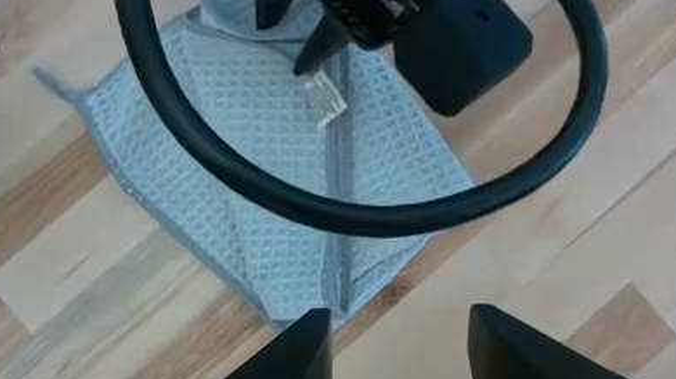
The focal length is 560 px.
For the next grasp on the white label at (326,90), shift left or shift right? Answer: left
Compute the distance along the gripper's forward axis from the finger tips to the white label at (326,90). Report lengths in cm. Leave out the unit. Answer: 25.1
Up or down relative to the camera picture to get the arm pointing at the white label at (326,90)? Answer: up
